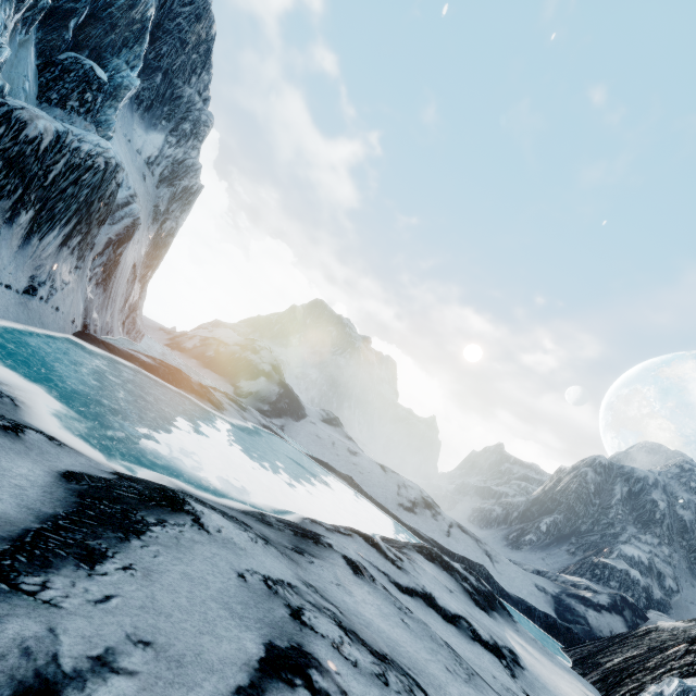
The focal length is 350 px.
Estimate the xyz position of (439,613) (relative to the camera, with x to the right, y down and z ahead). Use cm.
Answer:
(232, 673, 880)

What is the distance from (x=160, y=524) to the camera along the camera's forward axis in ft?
11.8

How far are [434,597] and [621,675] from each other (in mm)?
8713

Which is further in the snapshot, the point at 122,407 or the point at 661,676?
the point at 661,676

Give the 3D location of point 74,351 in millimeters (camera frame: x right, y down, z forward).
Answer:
(-9241, 129, 11758)

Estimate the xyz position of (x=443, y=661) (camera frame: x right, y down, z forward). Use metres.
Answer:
(1.31, 4.31, 4.79)

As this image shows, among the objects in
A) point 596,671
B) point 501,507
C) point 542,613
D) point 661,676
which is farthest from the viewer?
point 501,507

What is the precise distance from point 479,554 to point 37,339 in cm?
3182

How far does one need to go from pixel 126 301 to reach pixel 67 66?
12173 millimetres

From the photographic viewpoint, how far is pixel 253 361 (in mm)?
36969

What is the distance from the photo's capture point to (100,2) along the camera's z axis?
1155 cm

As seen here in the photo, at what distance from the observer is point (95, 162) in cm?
1118

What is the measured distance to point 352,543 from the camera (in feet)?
31.4

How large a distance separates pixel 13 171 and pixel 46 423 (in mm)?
7911

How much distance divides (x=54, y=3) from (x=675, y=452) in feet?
319

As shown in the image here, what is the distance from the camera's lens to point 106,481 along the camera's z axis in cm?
454

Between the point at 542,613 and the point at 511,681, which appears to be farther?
the point at 542,613

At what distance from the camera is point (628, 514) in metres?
45.7

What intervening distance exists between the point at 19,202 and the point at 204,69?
24.1 meters

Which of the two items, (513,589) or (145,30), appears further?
(513,589)

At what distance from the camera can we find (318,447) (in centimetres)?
3139

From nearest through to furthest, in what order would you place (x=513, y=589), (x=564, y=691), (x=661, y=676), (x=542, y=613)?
(x=564, y=691) < (x=661, y=676) < (x=542, y=613) < (x=513, y=589)

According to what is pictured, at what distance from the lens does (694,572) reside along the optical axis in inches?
1516
